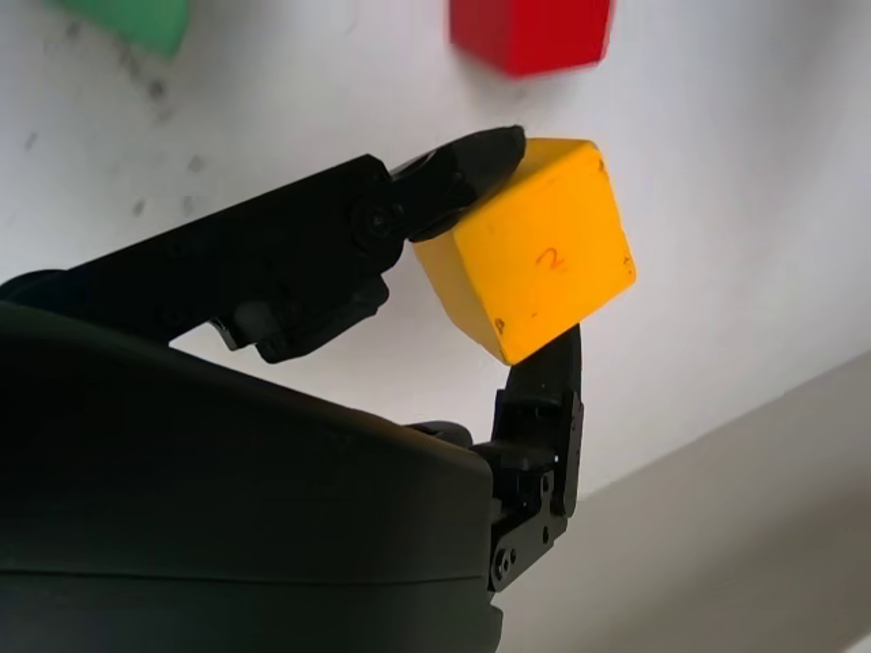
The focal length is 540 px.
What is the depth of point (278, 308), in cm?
8.1
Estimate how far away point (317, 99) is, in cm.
22.4
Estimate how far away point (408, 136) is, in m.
0.254
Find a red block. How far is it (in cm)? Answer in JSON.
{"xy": [524, 37], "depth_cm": 19.5}
